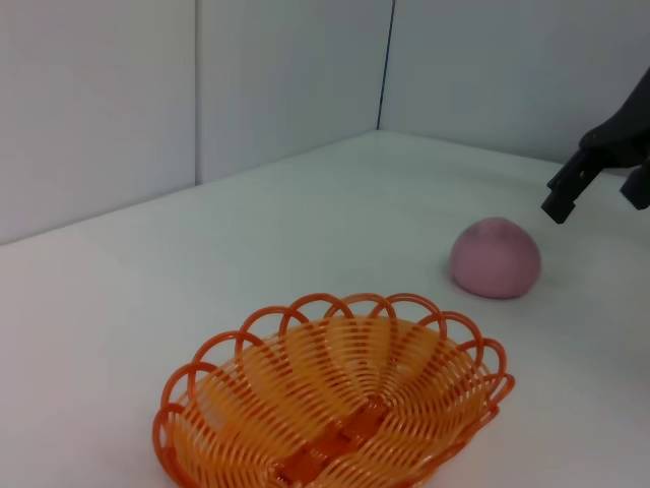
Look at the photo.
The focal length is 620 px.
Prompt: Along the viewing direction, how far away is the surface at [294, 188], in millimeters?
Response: I'd say 616 mm.

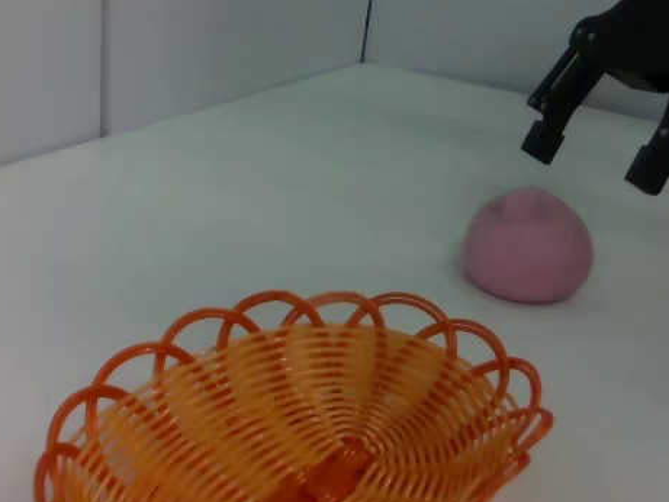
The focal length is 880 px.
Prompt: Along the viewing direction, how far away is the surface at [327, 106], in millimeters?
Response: I'd say 715 mm.

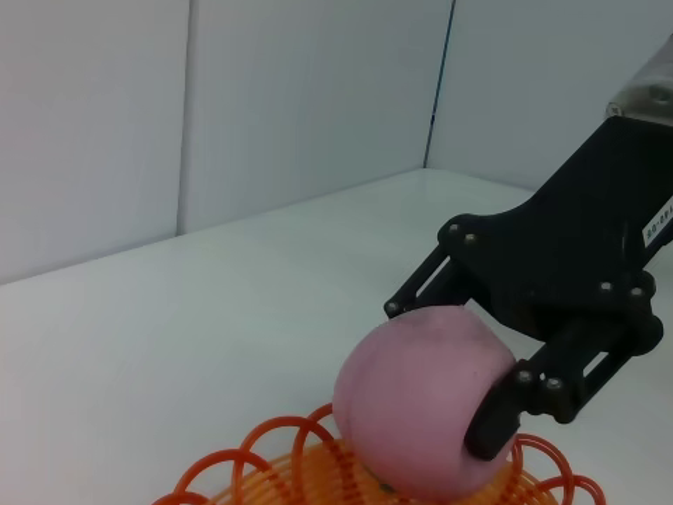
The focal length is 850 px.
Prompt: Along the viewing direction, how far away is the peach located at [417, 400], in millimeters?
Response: I'd say 256 mm.

